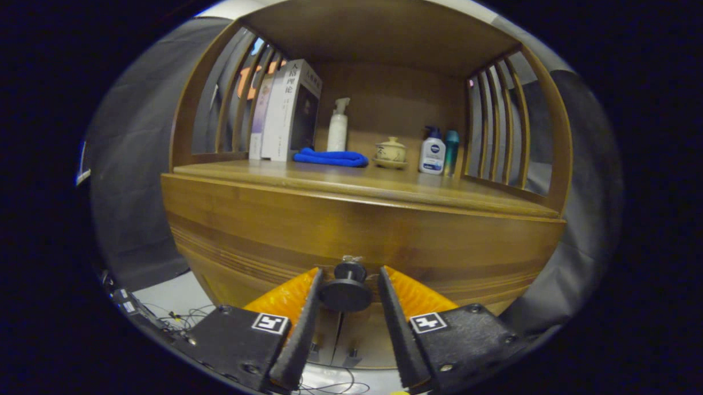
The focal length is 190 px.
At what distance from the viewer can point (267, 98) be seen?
1.009 feet

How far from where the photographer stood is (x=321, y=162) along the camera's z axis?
338 millimetres

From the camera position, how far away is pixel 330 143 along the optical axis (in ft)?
1.418

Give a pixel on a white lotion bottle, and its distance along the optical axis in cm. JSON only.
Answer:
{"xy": [432, 153], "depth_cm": 42.0}

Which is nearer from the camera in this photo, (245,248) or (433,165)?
(245,248)

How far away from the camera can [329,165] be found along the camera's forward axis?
1.047 feet

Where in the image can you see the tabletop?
(382, 185)

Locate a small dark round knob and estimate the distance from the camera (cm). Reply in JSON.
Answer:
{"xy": [346, 287], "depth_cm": 10.0}

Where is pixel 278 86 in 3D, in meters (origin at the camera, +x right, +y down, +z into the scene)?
(-0.155, -0.269, 0.296)

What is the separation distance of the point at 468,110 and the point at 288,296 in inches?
22.94

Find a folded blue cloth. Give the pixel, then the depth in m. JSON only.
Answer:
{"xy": [332, 158], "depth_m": 0.346}

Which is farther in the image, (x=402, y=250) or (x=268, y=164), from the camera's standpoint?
(x=268, y=164)

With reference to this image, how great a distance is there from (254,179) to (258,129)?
0.880 feet

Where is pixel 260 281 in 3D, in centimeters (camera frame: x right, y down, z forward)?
(-9.8, 10.5, 16.2)

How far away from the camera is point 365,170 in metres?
0.310

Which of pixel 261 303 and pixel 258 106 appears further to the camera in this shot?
pixel 258 106

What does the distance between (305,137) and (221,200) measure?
1.039ft

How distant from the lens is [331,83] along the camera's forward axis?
0.428m

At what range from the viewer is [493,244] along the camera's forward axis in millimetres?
127

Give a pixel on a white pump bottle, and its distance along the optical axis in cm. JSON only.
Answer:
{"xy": [337, 127], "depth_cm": 42.0}

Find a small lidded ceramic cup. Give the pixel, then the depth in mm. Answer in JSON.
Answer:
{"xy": [391, 153], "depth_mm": 391}

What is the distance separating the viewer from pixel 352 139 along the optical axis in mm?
470

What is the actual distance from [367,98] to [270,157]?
313 millimetres
